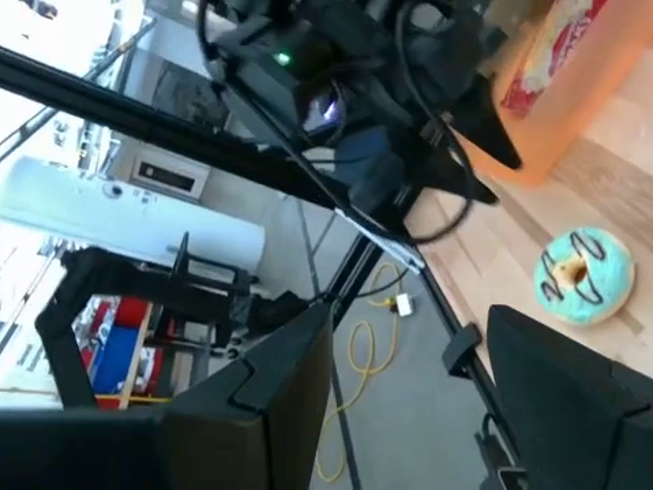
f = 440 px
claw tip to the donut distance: 28.7 centimeters
